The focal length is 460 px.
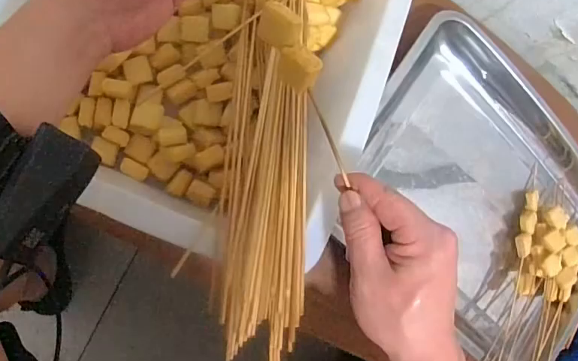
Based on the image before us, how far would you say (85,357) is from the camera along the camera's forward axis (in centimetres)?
66.4

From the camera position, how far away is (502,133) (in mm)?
536

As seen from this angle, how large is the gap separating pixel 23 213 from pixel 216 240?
147 millimetres

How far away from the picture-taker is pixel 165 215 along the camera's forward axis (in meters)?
0.311

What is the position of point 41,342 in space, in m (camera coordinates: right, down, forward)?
(-0.404, 0.266, 0.649)

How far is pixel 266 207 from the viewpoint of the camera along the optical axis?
33.6cm

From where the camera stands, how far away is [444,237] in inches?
10.49

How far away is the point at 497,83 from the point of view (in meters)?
0.516

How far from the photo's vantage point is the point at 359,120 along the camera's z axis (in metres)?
0.358

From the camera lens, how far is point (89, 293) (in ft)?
2.237

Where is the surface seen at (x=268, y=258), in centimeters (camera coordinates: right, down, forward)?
(-1.4, 5.5, 32.1)

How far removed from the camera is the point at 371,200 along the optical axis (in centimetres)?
29.2

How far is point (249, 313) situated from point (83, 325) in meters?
0.497

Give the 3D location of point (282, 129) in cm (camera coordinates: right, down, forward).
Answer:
(-0.5, -4.0, 36.4)
